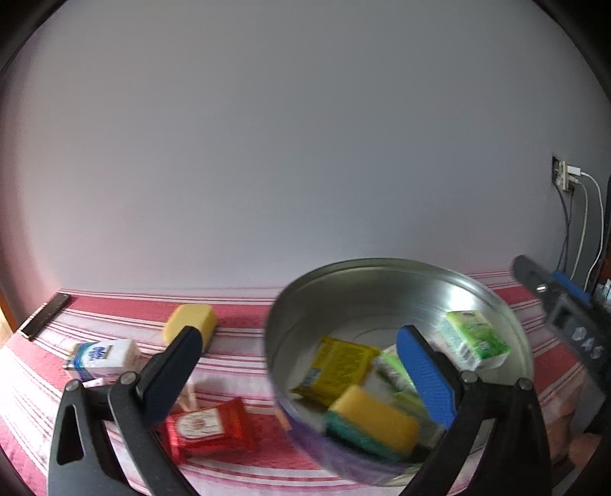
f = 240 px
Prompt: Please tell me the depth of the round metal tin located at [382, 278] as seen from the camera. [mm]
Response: ~276 millimetres

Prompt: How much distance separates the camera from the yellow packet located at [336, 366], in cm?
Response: ~19.2 centimetres

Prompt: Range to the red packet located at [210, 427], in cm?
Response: ~13.3 centimetres

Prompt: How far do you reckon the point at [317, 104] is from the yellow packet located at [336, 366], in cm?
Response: ~30.4 centimetres

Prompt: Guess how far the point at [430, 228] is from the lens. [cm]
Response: ~33.8 centimetres

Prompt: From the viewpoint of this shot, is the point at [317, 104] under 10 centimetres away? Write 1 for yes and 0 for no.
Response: 0

